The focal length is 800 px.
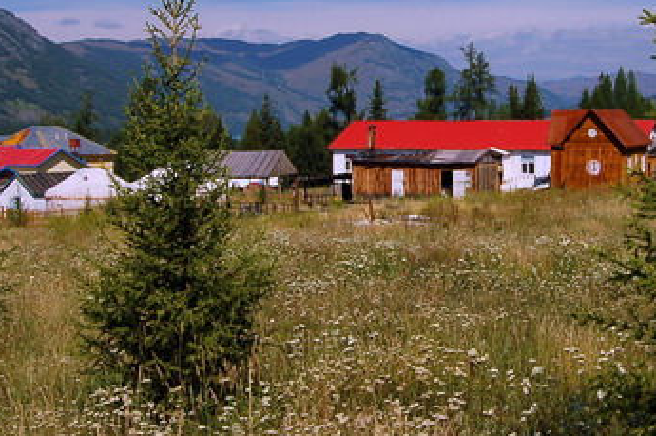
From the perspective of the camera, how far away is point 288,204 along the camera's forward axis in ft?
151

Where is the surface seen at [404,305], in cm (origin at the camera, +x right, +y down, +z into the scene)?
(104, 118, 1100)

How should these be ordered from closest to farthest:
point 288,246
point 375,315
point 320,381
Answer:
point 320,381, point 375,315, point 288,246

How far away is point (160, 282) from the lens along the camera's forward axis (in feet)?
26.3

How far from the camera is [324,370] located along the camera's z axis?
717 cm

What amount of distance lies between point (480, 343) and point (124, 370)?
11.6 feet

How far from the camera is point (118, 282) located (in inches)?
309

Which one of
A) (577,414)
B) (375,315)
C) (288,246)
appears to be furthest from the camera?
(288,246)

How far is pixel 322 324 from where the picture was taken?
10.0 m

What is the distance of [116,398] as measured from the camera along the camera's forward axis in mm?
6994

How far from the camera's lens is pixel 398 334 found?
9.31 metres

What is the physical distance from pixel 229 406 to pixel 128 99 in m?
3.54

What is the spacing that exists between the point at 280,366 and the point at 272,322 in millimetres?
1995

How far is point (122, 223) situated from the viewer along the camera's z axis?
814cm

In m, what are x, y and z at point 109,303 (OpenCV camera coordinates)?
(-2.12, 0.82, 7.95)

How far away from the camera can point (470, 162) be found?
55986 millimetres

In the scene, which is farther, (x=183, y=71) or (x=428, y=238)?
(x=428, y=238)

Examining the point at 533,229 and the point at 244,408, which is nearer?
the point at 244,408

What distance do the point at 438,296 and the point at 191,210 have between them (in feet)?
15.7

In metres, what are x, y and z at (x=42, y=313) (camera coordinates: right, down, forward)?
(-4.26, 1.40, 12.26)

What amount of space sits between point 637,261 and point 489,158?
54.0 m

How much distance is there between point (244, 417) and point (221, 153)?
2849 mm

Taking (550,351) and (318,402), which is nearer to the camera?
(318,402)
